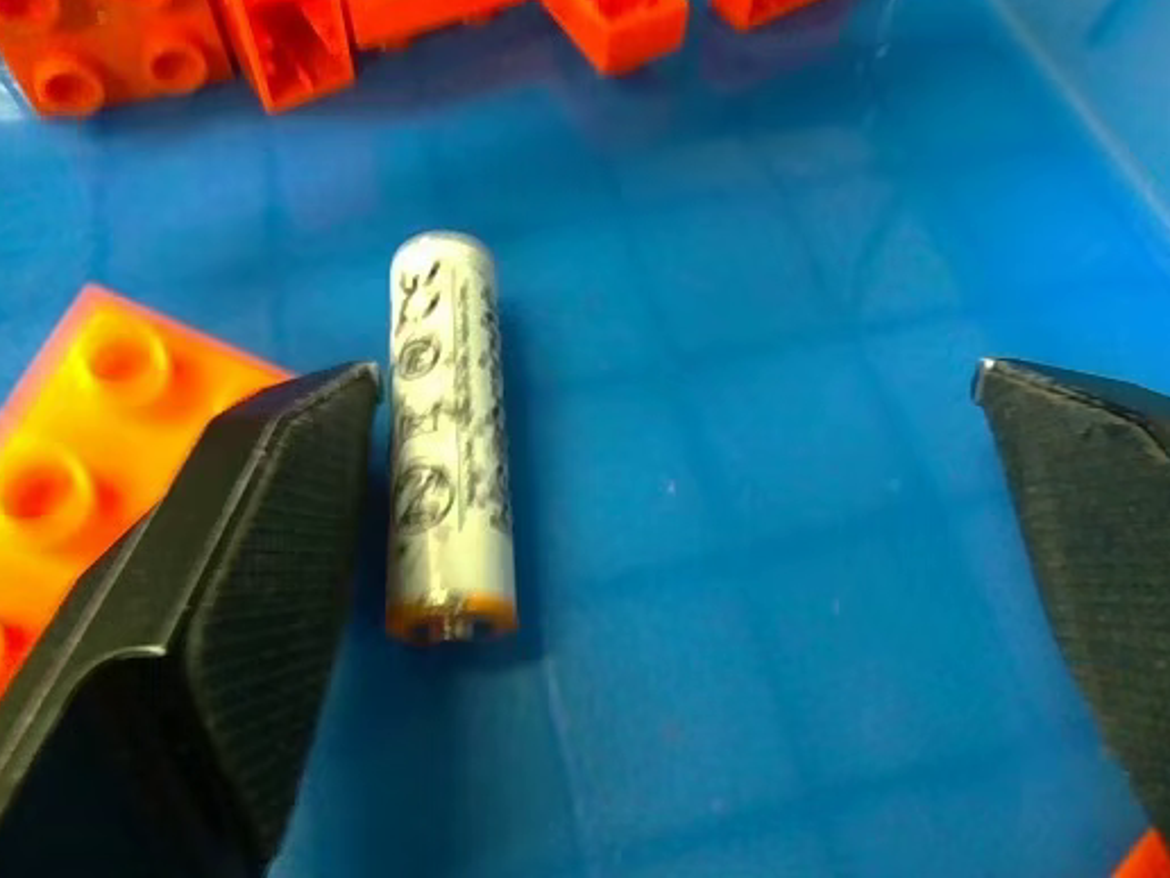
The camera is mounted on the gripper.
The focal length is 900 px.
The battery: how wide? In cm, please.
1.3 centimeters
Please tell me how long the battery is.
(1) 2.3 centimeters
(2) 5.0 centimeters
2
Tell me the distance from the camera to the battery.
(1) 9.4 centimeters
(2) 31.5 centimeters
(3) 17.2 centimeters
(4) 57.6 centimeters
1
